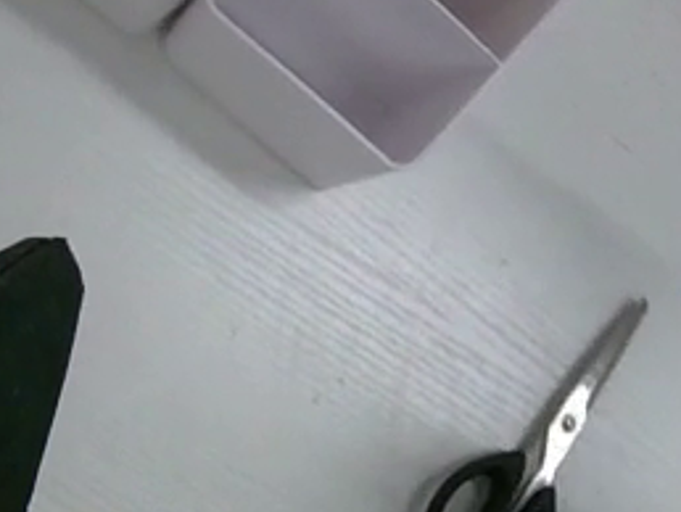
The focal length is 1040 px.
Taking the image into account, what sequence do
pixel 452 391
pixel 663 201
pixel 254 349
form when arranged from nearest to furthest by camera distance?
pixel 254 349 → pixel 452 391 → pixel 663 201

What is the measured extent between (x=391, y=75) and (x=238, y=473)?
0.16 m

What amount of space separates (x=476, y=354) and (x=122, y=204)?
16.0 cm

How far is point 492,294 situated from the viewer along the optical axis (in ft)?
1.47

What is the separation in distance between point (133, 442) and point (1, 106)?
5.09 inches

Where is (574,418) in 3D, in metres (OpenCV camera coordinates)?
(0.104, 0.071, 0.459)

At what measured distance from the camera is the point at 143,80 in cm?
39.7

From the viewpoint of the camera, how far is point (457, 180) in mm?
446

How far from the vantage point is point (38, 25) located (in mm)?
383

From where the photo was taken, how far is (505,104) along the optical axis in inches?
18.05

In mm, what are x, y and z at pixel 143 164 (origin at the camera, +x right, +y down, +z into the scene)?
(-73, -35, 395)

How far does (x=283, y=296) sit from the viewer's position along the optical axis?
412 millimetres

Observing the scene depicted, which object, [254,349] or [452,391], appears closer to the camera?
[254,349]

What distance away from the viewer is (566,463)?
456mm

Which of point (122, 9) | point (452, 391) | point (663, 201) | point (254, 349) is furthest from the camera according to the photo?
point (663, 201)

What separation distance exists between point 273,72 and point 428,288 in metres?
0.13

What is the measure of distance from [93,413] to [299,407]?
78 millimetres

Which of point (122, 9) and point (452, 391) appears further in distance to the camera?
point (452, 391)

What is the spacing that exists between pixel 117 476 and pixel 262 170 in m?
0.12

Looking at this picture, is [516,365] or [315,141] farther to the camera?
[516,365]

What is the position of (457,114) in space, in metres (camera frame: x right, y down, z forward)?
(0.041, -0.049, 0.354)

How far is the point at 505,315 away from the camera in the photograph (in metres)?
0.45

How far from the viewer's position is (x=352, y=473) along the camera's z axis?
41.7 centimetres
